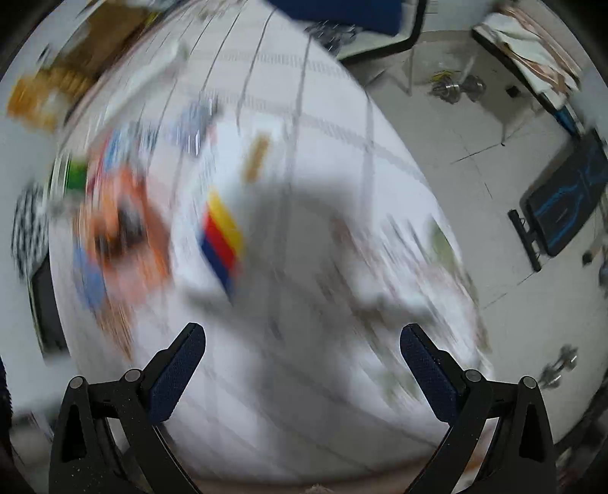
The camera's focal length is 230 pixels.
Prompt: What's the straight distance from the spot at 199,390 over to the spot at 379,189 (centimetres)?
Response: 22.5 cm.

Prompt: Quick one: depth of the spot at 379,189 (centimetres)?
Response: 14.0 cm.

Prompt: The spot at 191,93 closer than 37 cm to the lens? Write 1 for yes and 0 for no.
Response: 1

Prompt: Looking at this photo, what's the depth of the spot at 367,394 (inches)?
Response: 5.6 in.

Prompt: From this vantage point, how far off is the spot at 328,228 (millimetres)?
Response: 148 mm.

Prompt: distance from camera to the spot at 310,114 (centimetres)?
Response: 14.9 cm.

